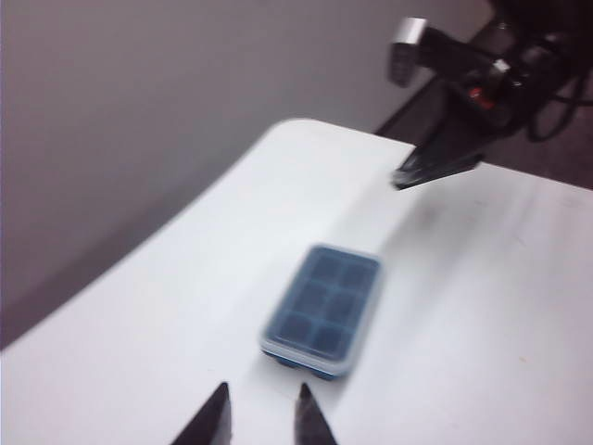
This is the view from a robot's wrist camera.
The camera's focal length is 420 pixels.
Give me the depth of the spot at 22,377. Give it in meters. Roughly 0.313 meters from the viewpoint.
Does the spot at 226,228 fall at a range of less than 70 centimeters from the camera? yes
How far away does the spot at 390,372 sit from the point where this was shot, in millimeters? Roughly 308 millimeters from the viewpoint.
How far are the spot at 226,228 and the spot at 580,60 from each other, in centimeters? Best guess: 34.1 centimeters.
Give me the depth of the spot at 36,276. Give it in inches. About 24.9 inches from the camera.
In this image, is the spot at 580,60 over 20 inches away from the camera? no
